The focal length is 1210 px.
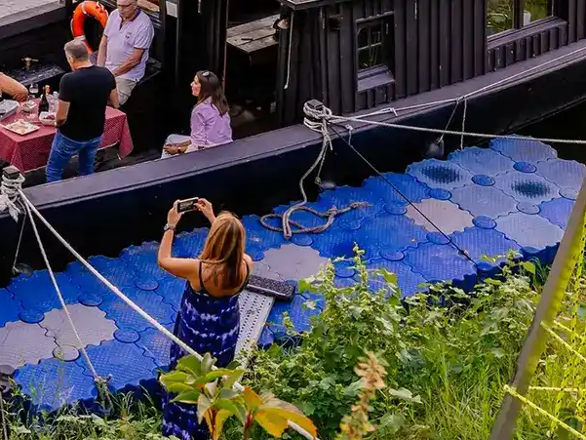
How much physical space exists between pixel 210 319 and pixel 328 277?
3.44ft

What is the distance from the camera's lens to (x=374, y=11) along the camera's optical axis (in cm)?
890

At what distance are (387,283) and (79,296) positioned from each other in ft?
6.85

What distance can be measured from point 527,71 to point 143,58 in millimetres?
3144

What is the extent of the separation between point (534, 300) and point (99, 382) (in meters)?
2.56

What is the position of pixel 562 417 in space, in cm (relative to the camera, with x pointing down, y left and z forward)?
(87, -118, 544)

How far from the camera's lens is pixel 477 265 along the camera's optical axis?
27.1 feet

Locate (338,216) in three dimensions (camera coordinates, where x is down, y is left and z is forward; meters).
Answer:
(-0.03, -0.32, 8.79)

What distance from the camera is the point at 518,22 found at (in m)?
10.2

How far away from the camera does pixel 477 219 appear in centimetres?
891

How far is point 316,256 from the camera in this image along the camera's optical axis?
27.1 feet

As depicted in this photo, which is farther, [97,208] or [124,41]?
[124,41]

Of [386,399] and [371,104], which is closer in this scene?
[386,399]

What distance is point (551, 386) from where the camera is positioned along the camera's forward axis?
17.1 feet

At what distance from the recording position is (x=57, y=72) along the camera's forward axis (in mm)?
10168

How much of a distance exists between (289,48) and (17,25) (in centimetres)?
279

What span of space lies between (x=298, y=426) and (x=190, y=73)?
7586 mm

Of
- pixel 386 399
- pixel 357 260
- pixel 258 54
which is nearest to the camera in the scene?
pixel 386 399

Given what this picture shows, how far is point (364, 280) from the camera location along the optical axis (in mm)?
6751

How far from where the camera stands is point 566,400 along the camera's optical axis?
543 cm

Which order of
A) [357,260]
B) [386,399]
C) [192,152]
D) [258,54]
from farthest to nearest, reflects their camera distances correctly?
[258,54]
[192,152]
[357,260]
[386,399]

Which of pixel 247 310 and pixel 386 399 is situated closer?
pixel 386 399

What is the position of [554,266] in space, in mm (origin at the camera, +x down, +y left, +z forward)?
(156, -865, 4119)
